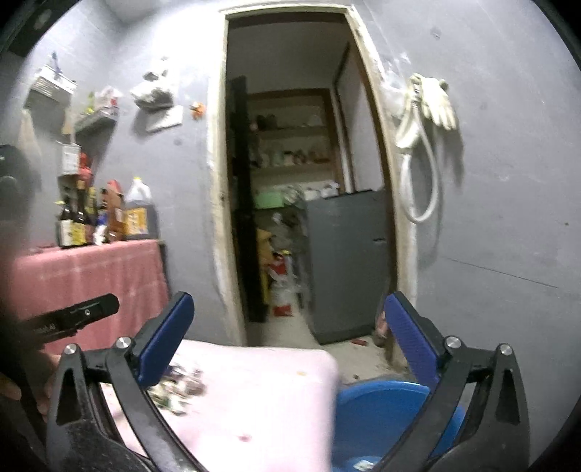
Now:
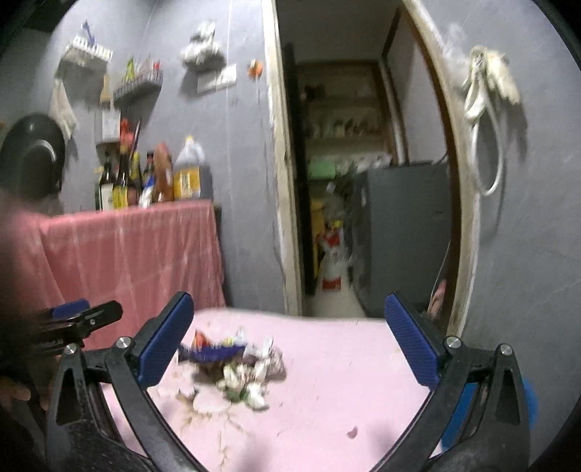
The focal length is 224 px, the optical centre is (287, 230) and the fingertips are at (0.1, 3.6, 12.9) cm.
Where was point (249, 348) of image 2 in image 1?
[176, 367]
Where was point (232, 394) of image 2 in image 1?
[159, 401]
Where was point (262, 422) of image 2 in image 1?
[180, 422]
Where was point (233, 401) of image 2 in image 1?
[161, 407]
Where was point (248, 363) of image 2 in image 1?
[171, 379]
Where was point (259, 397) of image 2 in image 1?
[178, 404]
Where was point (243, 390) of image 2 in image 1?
[165, 399]
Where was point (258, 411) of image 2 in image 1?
[178, 415]
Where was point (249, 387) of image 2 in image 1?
[170, 396]
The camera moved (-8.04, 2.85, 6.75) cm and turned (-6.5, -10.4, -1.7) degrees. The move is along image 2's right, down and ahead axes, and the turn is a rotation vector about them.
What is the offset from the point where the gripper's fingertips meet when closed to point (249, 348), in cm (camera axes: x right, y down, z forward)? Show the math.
In image 1: (176, 367)
Lens distortion: too large to triangulate
Depth by eye ≈ 30.4 cm
Right of the camera ≈ -5.8 cm
Down from the camera ≈ 18.0 cm
From the fingertips = (right, down, depth) - fingertips = (-5.8, 18.0, 30.4) - (0.1, 3.6, 12.9) = (-5.9, 14.4, 17.5) cm
Between the fingers? no
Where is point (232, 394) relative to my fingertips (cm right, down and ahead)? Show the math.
In image 1: (159, 401)
Lens distortion: too large to triangulate
Depth by eye ≈ 18.6 cm
Right of the camera ≈ -5.9 cm
Down from the camera ≈ 17.5 cm
From the fingertips = (right, down, depth) - fingertips = (-5.9, 17.5, 18.6) - (0.1, 3.6, 12.9) = (-6.0, 13.9, 5.7) cm
Between the fingers? no
